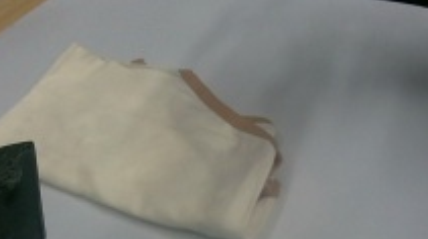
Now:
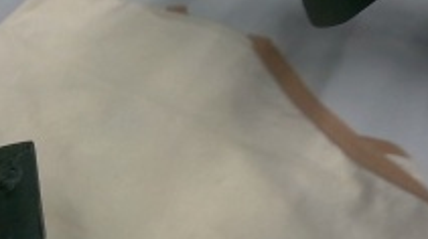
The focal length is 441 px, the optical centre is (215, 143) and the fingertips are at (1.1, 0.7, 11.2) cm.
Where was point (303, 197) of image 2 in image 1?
[206, 148]
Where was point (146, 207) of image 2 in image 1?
[123, 162]
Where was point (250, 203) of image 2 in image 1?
[178, 154]
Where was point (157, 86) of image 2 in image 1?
[127, 105]
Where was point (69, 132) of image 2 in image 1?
[80, 133]
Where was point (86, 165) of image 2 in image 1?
[90, 147]
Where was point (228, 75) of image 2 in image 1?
[167, 94]
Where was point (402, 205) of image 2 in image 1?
[254, 143]
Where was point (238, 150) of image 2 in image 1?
[172, 131]
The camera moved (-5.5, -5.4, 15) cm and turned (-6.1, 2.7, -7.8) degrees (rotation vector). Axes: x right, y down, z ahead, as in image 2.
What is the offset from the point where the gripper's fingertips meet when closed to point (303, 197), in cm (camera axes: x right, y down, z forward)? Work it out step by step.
In image 1: (206, 148)
Lens distortion: small
With the camera's turn undone = (206, 148) rotated by (6.1, -2.7, 7.8) degrees = (188, 98)
Disparity in x = 188 - 303 = -115 px
Pixels from centre = 188 - 215 = -27 px
Depth = (focal length * move right - pixels from centre * move ahead) / disparity = (441 * (-5.5) - (-27) * 15) / (-115) = (-2425.5 - (-405)) / (-115) = -2020.5 / (-115) = 17.6 cm
Right of the camera = (x - centre x) * depth / focal length = (303 - 215) * 17.6 / 441 = 3.5 cm
Down from the camera = (y - centre y) * depth / focal length = (197 - 143) * 17.6 / 441 = 2.2 cm
Offset = (right, down, depth) - fingertips = (3.5, 2.2, 17.6) - (1.1, 0.7, 11.2) = (2.4, 1.5, 6.4) cm
Between the fingers? no
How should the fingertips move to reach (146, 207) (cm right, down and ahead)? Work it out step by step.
In image 1: (123, 162)
Lens distortion: small
With the camera's turn undone = (123, 162) rotated by (6.1, -2.7, 7.8) degrees = (102, 101)
Disparity in y = 101 - 207 = -106 px
Pixels from centre = 101 - 143 = -42 px
Depth = (focal length * move down - pixels from centre * move ahead) / disparity = (441 * (-5.4) - (-42) * 15) / (-106) = (-2381.4 - (-630)) / (-106) = -1751.4 / (-106) = 16.5 cm
Right of the camera = (x - centre x) * depth / focal length = (146 - 215) * 16.5 / 441 = -2.6 cm
Down from the camera = (y - centre y) * depth / focal length = (207 - 143) * 16.5 / 441 = 2.4 cm
Offset = (right, down, depth) - fingertips = (-2.6, 2.4, 16.5) - (1.1, 0.7, 11.2) = (-3.7, 1.7, 5.3) cm
Between the fingers? no
